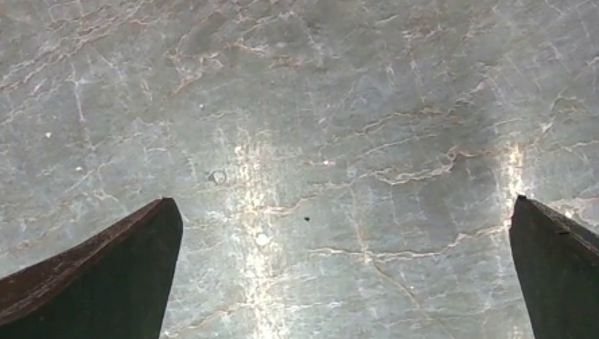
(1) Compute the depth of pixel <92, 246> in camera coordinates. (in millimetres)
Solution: 114 mm
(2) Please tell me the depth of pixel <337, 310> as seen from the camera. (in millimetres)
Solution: 311 mm
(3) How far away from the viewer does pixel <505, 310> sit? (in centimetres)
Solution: 29.0 cm
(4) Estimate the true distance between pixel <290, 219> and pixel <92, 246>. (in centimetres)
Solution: 20.1 cm
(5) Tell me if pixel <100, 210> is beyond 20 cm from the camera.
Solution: yes
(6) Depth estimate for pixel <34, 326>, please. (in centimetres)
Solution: 8.5 cm
